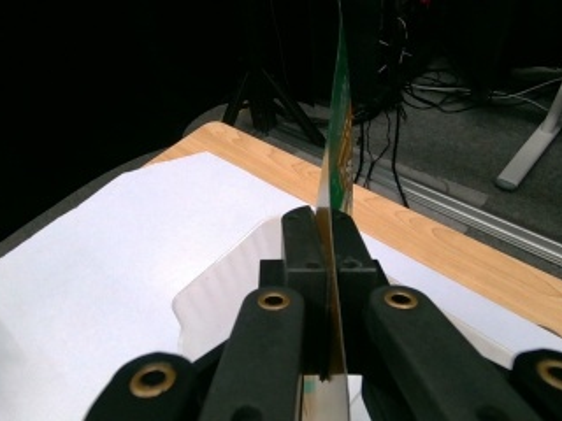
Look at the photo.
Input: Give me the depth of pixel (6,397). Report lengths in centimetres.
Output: Approximately 34.6 cm.
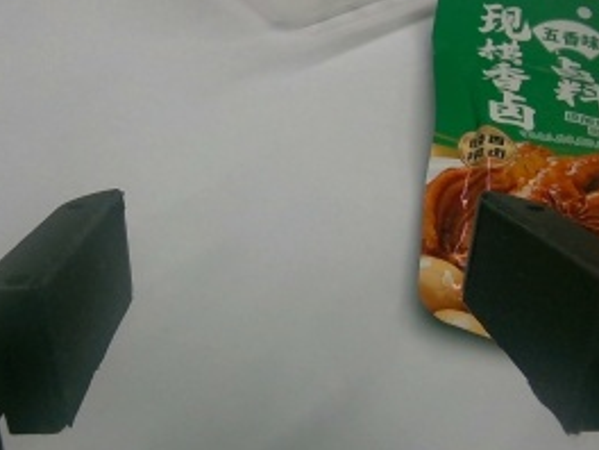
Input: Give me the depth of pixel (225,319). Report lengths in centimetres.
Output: Approximately 16.8 cm.
